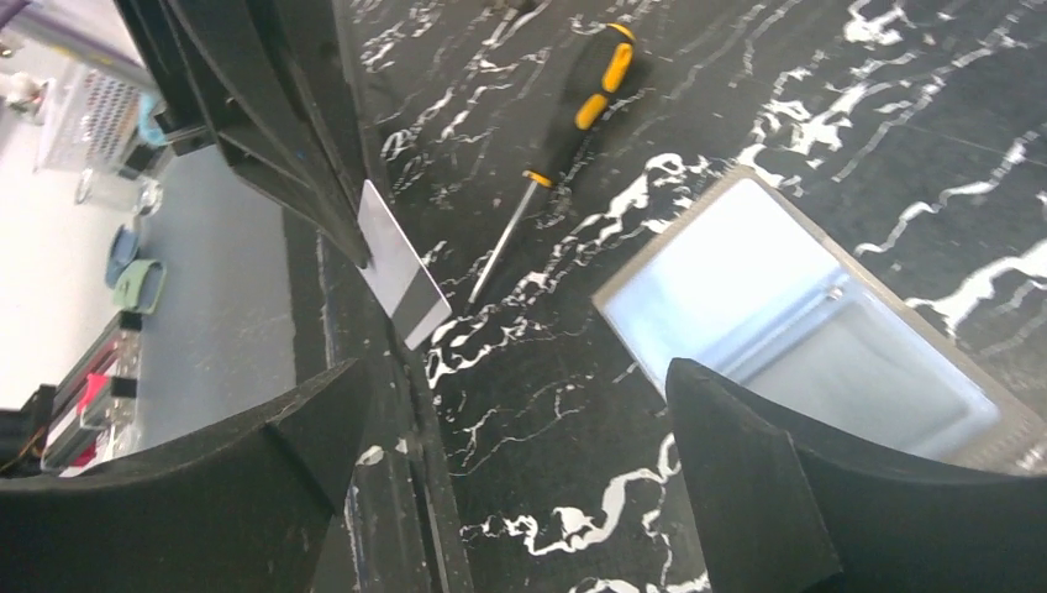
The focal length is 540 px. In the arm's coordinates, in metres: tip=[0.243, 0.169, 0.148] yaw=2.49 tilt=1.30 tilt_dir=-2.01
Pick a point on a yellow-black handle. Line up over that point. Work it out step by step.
Yellow-black handle: pixel (605, 58)
Spot straight below the gripper: (690, 423)
Gap right in the image ~ -0.015 m
Gap up in the image ~ 0.207 m
Image right, in the arm's axes = (cos(yaw), sin(yaw)) = (cos(2.49), sin(2.49)) = (-0.795, 0.606)
Image up, in the arm's axes = (-sin(yaw), cos(yaw)) = (-0.606, -0.795)
Move = gap right * image right + gap up * image up = -0.015 * (-0.795, 0.606) + 0.207 * (-0.606, -0.795) = (-0.114, -0.174) m
Goal = tip + move = (0.243, 0.169) + (-0.114, -0.174) = (0.129, -0.005) m
Distance to move = sqrt((-0.114)**2 + (-0.174)**2) = 0.208 m
Lined up already (within 0.02 m)? 0.208 >= 0.02, so no
